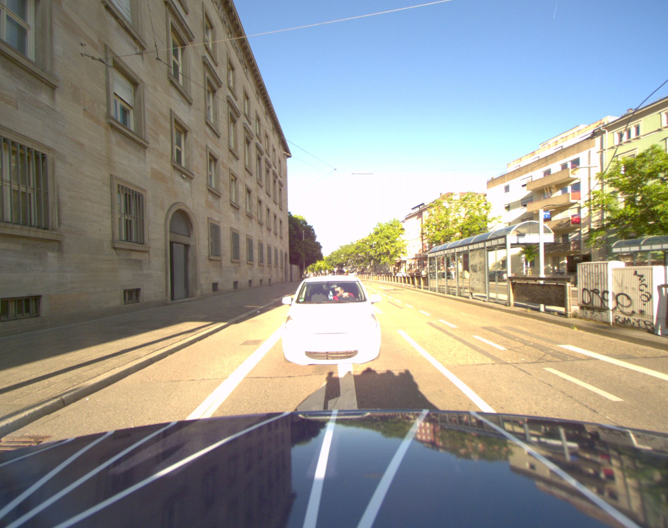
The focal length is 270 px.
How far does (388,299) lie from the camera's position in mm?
15355

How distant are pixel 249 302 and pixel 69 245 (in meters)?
8.09

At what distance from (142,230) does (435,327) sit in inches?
435

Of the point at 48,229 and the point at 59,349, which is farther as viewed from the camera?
the point at 48,229

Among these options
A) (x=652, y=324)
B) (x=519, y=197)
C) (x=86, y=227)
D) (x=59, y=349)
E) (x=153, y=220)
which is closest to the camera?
(x=652, y=324)

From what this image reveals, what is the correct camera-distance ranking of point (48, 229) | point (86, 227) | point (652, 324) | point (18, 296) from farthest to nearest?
1. point (86, 227)
2. point (48, 229)
3. point (18, 296)
4. point (652, 324)

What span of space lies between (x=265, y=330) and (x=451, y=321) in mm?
5776

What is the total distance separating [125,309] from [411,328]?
382 inches

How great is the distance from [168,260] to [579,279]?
14.5 m

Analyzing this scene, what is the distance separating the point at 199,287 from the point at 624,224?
108 ft

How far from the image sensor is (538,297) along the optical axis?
8.00 meters

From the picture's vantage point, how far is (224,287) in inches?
694

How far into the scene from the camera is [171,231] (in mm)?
12557

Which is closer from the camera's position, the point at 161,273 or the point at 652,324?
the point at 652,324

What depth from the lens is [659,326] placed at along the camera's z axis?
200 inches

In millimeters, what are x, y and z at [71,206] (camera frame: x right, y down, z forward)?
(-7418, -1606, 7683)

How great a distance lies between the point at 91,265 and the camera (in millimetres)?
8190

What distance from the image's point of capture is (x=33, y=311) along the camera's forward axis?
667cm

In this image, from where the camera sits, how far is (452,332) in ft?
22.6

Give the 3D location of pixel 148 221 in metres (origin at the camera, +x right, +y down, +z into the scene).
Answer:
(-7.37, -1.68, 10.77)

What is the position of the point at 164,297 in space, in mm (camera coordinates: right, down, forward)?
(-7306, 1465, 11528)

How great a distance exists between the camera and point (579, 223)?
3009cm

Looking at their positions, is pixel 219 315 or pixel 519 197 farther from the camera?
pixel 519 197
